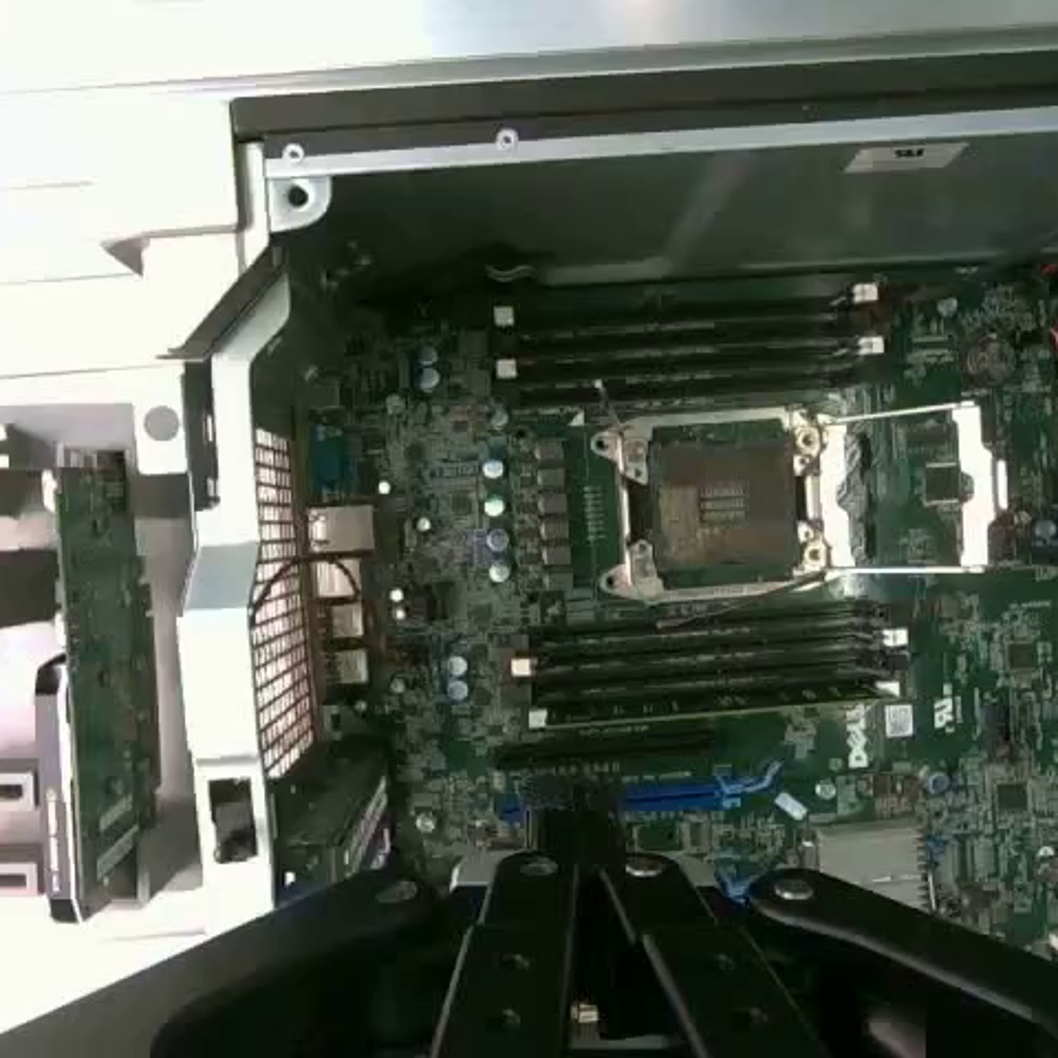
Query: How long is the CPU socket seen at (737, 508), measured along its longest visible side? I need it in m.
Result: roughly 0.140 metres
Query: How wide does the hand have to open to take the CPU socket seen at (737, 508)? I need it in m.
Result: roughly 0.071 metres
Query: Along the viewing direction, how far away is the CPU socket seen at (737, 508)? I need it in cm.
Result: roughly 35.2 centimetres
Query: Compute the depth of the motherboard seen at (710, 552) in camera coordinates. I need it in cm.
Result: roughly 35.2 centimetres
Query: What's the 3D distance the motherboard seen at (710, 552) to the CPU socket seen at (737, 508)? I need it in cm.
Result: roughly 2.1 centimetres
